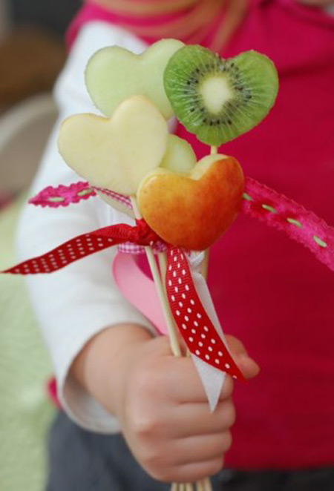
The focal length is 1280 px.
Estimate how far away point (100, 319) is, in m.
0.720
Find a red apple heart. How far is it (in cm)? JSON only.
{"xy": [193, 202], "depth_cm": 52.1}
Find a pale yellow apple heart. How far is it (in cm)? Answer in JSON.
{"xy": [116, 145], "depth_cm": 53.1}
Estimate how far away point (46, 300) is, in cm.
75.1
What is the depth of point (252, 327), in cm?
72.9
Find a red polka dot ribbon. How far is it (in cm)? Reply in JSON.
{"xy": [195, 316], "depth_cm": 55.4}
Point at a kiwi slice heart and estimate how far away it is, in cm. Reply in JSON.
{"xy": [220, 91], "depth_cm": 52.0}
